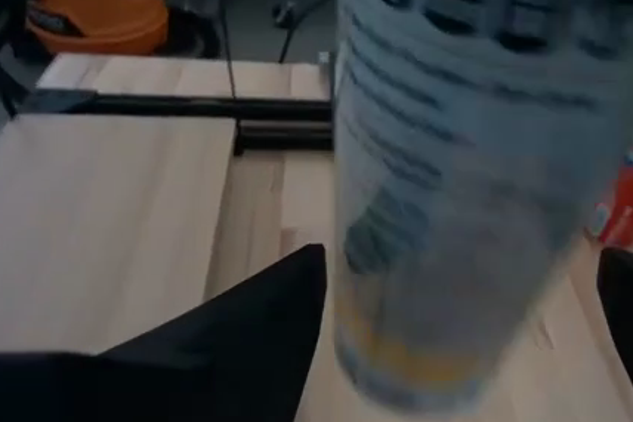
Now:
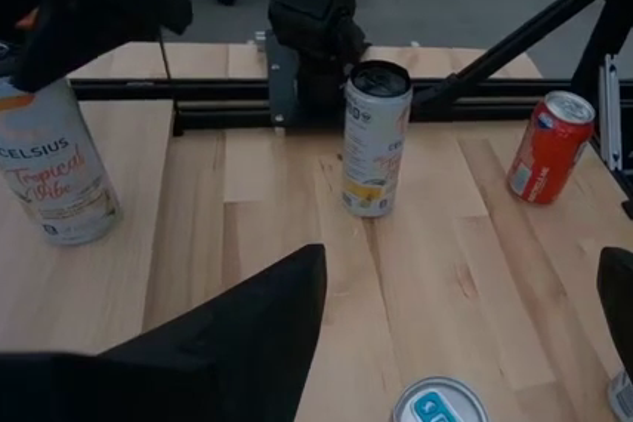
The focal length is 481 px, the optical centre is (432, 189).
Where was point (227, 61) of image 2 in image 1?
[289, 81]
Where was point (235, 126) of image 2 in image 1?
[297, 148]
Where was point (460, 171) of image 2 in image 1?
hidden
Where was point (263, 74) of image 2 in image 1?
[326, 96]
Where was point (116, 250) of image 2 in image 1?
[170, 277]
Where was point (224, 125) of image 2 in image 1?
[285, 146]
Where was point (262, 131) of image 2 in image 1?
[324, 154]
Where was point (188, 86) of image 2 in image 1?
[251, 105]
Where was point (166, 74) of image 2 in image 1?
[231, 93]
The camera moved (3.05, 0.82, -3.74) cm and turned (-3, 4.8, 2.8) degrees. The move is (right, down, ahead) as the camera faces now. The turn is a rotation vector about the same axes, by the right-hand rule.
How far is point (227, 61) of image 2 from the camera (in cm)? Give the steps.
Same point in image 1: (289, 81)
Lens distortion: small
With the camera's turn undone = (289, 81) rotated by (3, -4.8, -2.8) degrees = (236, 59)
Shift in x = 236 − 227 = 9 px, too small to triangulate
Estimated depth ≈ 64.9 cm
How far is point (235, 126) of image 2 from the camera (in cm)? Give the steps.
Same point in image 1: (297, 148)
Lens distortion: small
With the camera's turn undone = (297, 148) rotated by (3, -4.8, -2.8) degrees = (249, 129)
Shift in x = 249 − 235 = 14 px
Pixels from centre = 249 − 432 = -183 px
Depth = (focal length × move right − pixels from centre × move ahead) ÷ shift = (481 × 3.05 − (-183) × (-3.74)) ÷ 14 = (1467.05 − 684.42) ÷ 14 = 782.63 ÷ 14 = 55.9 cm
